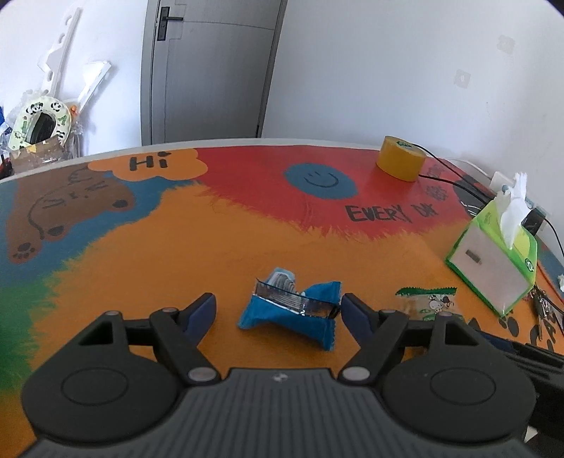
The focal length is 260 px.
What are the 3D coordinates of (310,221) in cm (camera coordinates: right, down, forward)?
(3.0, -1.4, 25.6)

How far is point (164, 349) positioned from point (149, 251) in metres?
0.138

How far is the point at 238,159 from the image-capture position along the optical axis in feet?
1.090

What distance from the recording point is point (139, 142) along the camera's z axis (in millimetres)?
1494

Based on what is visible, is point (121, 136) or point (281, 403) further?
point (121, 136)

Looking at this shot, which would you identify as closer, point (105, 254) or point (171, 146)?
point (105, 254)

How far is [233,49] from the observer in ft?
4.450

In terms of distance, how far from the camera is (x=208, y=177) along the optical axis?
11.22 inches

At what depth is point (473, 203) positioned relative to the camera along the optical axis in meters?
0.406

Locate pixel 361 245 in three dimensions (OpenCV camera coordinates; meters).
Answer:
(0.077, 0.009, 0.241)

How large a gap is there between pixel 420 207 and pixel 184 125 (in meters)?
1.658

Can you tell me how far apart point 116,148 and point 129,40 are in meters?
0.725

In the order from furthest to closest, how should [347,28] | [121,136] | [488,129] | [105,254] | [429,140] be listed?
1. [121,136]
2. [347,28]
3. [429,140]
4. [488,129]
5. [105,254]

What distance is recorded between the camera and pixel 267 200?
269mm

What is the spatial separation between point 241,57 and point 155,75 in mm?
558

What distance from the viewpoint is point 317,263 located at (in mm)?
213

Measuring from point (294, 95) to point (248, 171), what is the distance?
129.0 centimetres

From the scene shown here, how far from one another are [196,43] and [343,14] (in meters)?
0.895

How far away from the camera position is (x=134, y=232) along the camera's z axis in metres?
0.200

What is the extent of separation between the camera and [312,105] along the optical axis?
1237 millimetres

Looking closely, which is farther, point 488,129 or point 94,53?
point 94,53

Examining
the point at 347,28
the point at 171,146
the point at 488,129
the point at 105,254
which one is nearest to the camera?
the point at 105,254

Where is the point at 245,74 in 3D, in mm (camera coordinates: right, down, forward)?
(-233, -1073, 1511)
